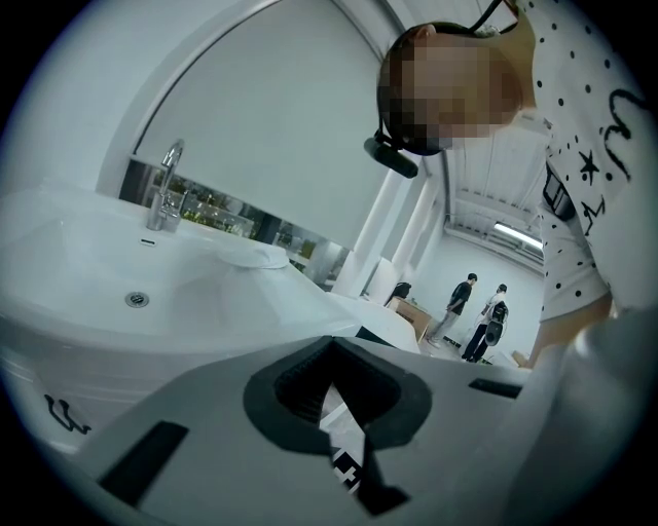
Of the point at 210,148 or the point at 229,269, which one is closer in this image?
the point at 229,269

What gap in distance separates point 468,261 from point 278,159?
447.1cm

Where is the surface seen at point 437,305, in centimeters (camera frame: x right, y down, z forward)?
(266.0, 114.7, 340.7)

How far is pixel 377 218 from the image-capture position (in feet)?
4.31

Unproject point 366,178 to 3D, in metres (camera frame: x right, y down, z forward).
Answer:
(0.274, -0.655, 1.137)

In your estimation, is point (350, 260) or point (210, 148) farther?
point (350, 260)

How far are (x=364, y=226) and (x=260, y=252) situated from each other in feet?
3.40

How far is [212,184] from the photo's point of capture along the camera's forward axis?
0.53 metres

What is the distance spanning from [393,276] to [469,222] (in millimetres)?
2890

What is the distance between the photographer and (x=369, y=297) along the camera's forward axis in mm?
2199

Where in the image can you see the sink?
(112, 257)

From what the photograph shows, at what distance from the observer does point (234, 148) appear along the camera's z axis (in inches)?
20.45

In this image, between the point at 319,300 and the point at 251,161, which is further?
the point at 251,161

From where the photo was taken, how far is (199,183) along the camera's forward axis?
489 mm

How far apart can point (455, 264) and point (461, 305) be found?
1264mm

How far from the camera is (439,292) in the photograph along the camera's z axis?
3.43 metres

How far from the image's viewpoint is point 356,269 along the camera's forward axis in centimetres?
135.3

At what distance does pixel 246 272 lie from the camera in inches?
16.69
